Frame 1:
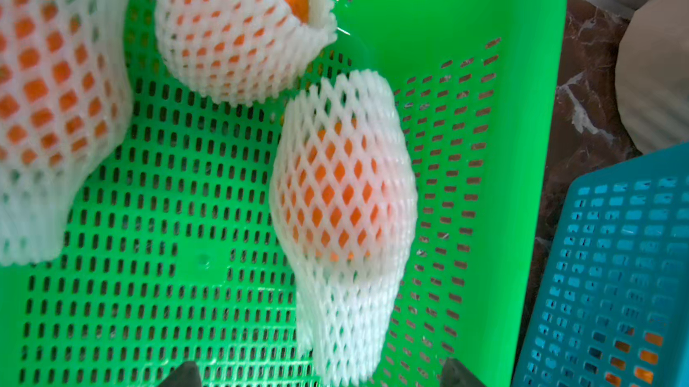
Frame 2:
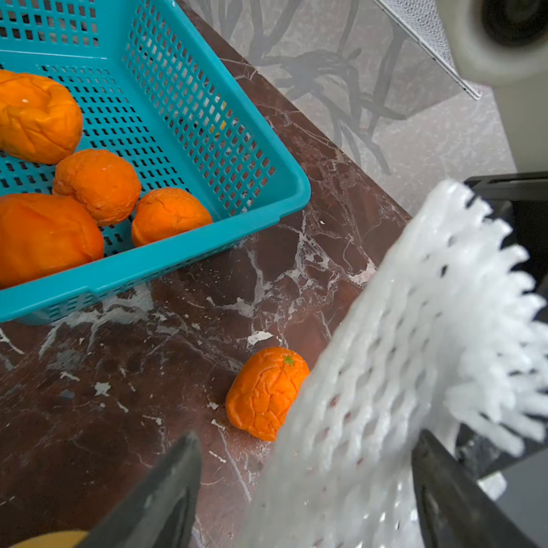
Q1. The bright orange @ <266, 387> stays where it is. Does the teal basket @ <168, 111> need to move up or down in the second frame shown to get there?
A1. down

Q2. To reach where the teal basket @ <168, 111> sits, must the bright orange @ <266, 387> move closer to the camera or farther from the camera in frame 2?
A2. farther

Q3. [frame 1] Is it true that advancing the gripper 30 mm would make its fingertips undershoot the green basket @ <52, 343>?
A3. yes

